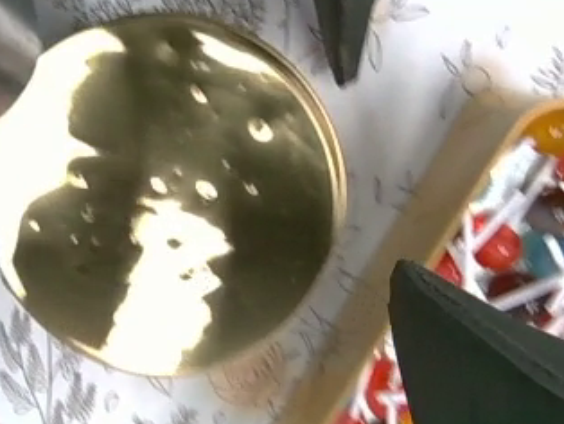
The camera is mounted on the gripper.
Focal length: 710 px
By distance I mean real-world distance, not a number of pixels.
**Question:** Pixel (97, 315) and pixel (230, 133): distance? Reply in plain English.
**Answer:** distance from pixel (97, 315) to pixel (230, 133) is roughly 51 millimeters

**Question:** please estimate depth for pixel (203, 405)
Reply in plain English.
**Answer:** The estimated depth of pixel (203, 405) from the camera is 236 millimeters.

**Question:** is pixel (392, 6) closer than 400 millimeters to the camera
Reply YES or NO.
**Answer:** YES

